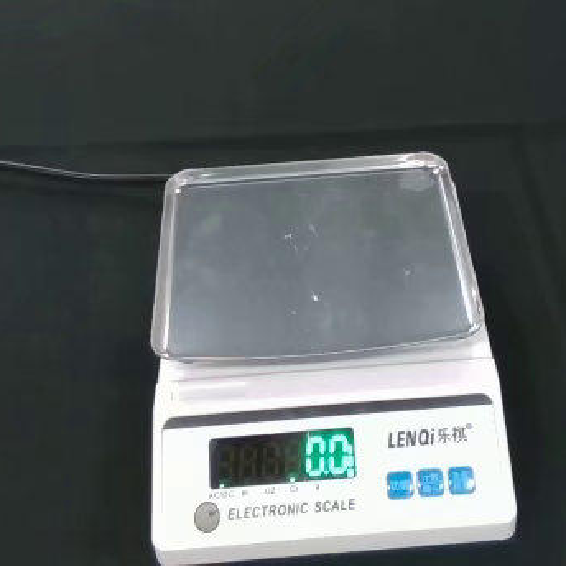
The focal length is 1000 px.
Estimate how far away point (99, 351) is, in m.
0.634
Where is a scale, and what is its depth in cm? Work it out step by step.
Location: (329, 410)
Endpoints: (160, 369), (488, 343)
Size in pixels = sqrt((488 - 160)^2 + (369 - 343)^2) = 329 px
Physical size ≈ 18.0 cm
Depth = focal length * physical size / size in pixels = 1000 * 18.0 / 329 = 54.7 cm
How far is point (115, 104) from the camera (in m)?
0.832
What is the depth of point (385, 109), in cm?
82.6
